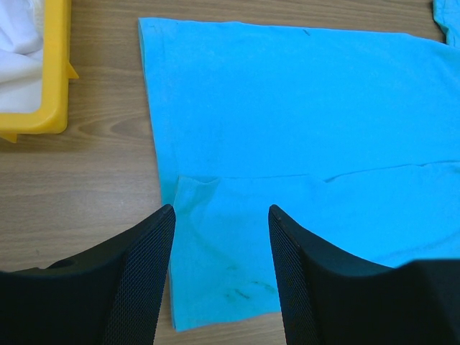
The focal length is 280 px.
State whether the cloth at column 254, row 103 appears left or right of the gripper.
Right.
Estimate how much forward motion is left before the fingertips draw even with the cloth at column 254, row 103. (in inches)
6.5 inches.
